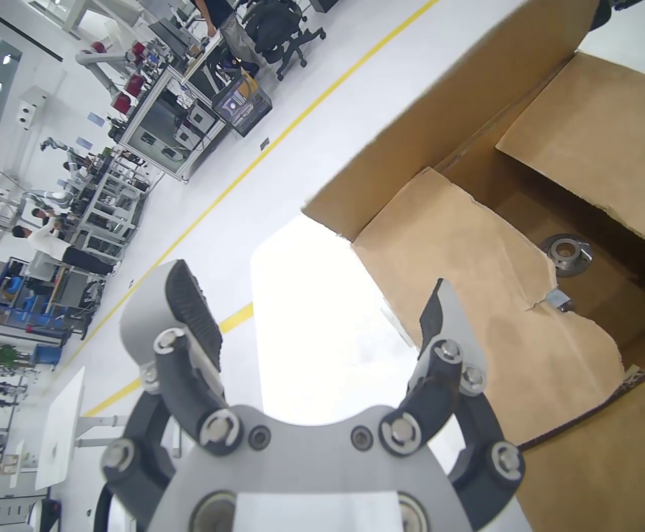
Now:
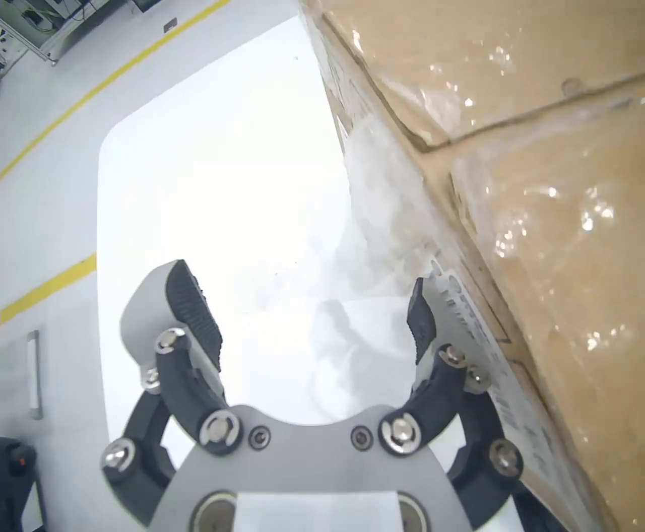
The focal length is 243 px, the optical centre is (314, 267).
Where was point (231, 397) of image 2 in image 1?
hidden
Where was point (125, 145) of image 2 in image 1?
[265, 259]
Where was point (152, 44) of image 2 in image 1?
[254, 160]
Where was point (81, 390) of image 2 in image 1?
hidden
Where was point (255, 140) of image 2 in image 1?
[346, 254]
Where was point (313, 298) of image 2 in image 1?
[392, 354]
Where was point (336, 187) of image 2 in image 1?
hidden
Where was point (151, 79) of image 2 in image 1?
[256, 186]
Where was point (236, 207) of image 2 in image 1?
[338, 297]
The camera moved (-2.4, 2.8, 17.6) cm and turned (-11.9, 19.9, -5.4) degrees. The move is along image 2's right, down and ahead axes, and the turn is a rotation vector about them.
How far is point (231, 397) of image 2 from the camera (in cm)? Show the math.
In image 1: hidden, so can't triangulate
Depth by eye ≈ 23.9 cm
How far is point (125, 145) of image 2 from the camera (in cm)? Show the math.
In image 1: (265, 259)
Lens distortion: too large to triangulate
Depth by eye ≈ 37.7 cm
